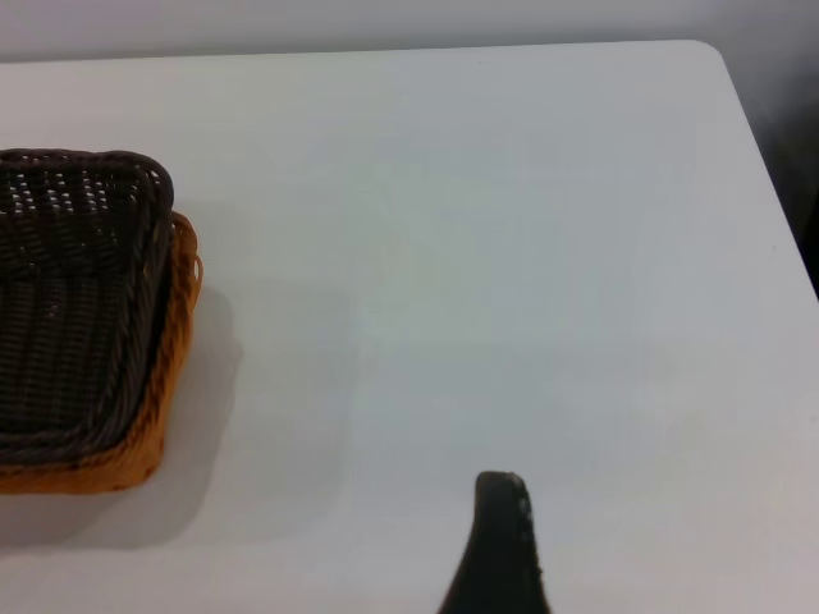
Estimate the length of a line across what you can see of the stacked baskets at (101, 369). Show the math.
Actual span ~ 22.7 cm
Edges: (101, 152), (101, 491)
Span in the image = 491 - 152 = 339 px
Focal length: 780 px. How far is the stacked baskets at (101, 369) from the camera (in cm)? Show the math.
Distance = focal length * actual span / span in the image = 780 * 22.7 / 339 = 52.2 cm
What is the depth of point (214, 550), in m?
0.480
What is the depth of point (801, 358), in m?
0.546
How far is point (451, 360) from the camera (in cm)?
55.0
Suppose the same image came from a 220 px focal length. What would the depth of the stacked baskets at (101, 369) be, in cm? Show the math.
Distance = focal length * actual span / span in the image = 220 * 22.7 / 339 = 14.7 cm
